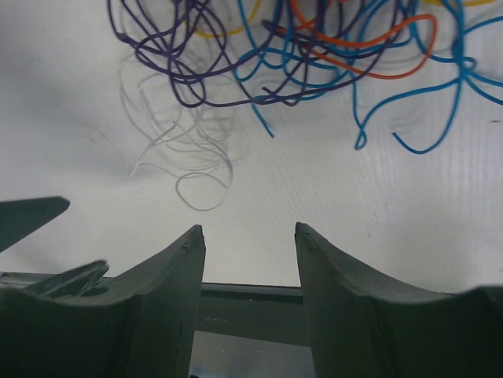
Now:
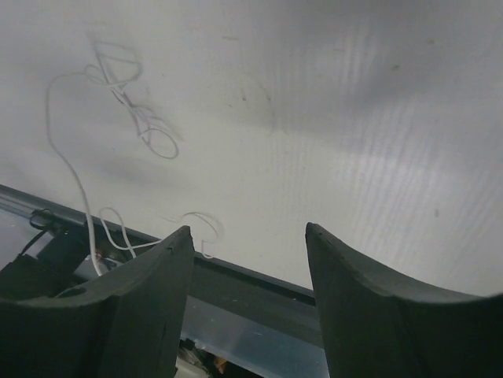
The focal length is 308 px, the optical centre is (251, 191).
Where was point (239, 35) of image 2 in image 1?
[63, 101]
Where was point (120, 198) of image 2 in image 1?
[88, 250]
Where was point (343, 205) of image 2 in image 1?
[202, 196]
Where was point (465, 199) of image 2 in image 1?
[255, 159]
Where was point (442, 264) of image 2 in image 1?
[297, 220]
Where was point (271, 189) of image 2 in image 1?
[156, 202]
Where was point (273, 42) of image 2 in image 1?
[79, 98]
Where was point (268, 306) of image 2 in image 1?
[239, 316]
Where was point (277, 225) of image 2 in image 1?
[183, 232]
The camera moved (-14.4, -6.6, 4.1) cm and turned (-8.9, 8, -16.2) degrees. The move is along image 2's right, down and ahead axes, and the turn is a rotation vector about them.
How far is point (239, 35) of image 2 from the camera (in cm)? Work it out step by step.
Match in image 1: (63, 101)
Lens distortion: small
Without the rotation = (63, 101) rotated by (8.9, -8, 16.2) degrees = (28, -32)
Disparity in x = 28 - 239 = -211 px
Pixels from centre = 28 - 251 = -223 px
Depth = (focal length * move right - pixels from centre * move ahead) / disparity = (308 * (-14.4) - (-223) * 4.1) / (-211) = (-4435.2 - (-914.3)) / (-211) = -3520.9 / (-211) = 16.7 cm
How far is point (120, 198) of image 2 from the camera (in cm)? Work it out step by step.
Match in image 1: (88, 250)
Lens distortion: small
Without the rotation = (88, 250) rotated by (8.9, -8, 16.2) degrees = (26, 147)
Disparity in x = 26 - 120 = -94 px
Pixels from centre = 26 - 251 = -225 px
Depth = (focal length * move right - pixels from centre * move ahead) / disparity = (308 * (-14.4) - (-225) * 4.1) / (-94) = (-4435.2 - (-922.5)) / (-94) = -3512.7 / (-94) = 37.4 cm
